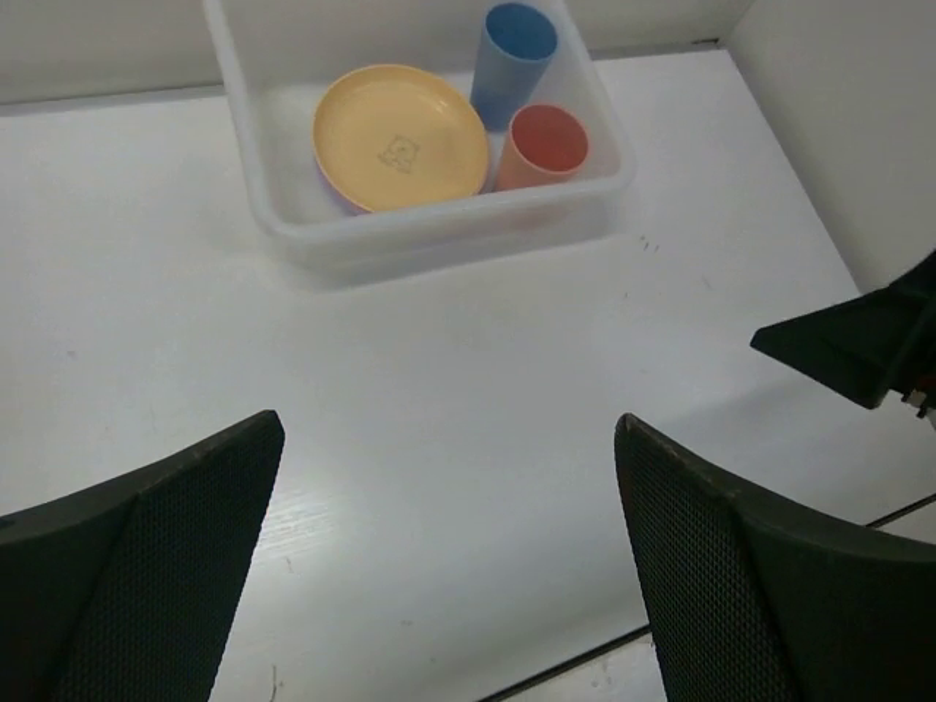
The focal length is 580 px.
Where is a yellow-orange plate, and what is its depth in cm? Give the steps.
Pixel: (398, 138)
Endpoints: (315, 148), (479, 121)
Size in pixels = sqrt((479 - 315)^2 + (148 - 121)^2) = 166 px
True size ≈ 19.3 cm
Depth = focal length * true size / size in pixels = 580 * 19.3 / 166 = 67.4 cm
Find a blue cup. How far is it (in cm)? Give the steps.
Pixel: (518, 44)
Endpoints: (477, 60), (541, 75)
Size in pixels = sqrt((541 - 477)^2 + (75 - 60)^2) = 66 px
True size ≈ 7.3 cm
Depth = focal length * true size / size in pixels = 580 * 7.3 / 66 = 64.2 cm
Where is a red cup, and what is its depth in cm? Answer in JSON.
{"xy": [547, 142], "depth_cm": 63.1}
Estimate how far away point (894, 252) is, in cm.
74.8
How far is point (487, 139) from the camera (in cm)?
66.2
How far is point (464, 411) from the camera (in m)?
0.600
